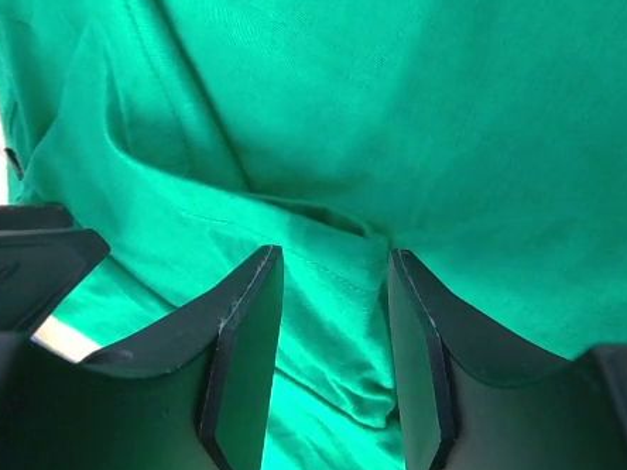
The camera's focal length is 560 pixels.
The left/right gap between the gripper fingers and the green t-shirt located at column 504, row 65 measures 3.9 centimetres right.
The remaining forward travel before the fingers are even with the green t-shirt is 1.8 centimetres.
